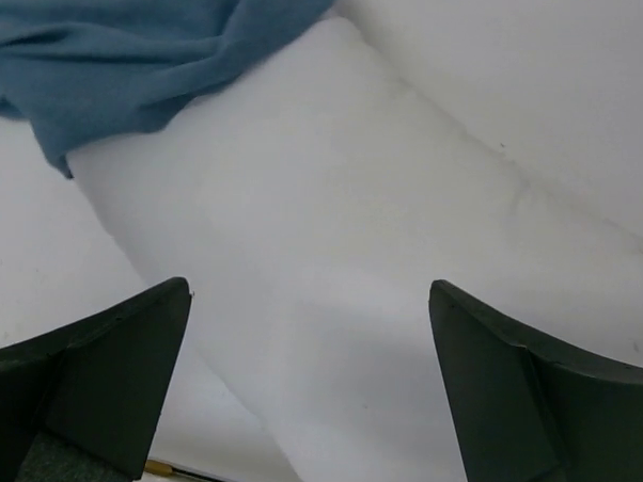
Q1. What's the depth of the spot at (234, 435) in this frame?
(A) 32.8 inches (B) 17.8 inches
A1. B

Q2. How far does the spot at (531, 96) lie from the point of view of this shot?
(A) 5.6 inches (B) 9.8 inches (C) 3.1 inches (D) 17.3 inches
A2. D

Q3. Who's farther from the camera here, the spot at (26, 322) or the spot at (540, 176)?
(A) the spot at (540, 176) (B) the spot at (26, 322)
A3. B

